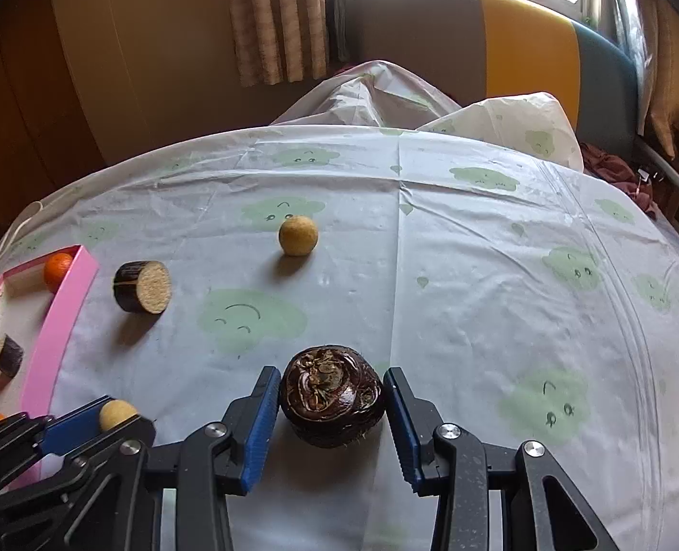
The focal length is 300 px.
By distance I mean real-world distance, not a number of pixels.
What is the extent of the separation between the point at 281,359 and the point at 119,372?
0.109 metres

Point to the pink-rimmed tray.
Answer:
[52, 336]

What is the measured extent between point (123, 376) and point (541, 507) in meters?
0.206

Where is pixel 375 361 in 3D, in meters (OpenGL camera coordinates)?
(0.018, -0.042, -0.142)

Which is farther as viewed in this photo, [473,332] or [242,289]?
[242,289]

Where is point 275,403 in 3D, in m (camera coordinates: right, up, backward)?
(-0.024, -0.048, -0.102)

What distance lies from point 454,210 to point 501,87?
2.658 feet

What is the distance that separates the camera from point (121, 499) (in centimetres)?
3.9

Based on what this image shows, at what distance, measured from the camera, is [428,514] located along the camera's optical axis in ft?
0.291

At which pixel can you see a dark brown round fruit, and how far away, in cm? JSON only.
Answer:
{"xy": [332, 402], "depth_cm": 9.6}

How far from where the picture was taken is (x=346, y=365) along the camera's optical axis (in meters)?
0.108

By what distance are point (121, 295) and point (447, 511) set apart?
7.68 inches

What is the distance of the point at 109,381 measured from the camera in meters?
0.134

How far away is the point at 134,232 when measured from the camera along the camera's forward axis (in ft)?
0.761

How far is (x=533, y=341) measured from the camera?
0.140 meters

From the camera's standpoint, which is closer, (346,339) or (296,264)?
(346,339)

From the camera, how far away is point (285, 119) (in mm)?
590

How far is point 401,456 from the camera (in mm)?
80

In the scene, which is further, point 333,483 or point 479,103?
point 479,103
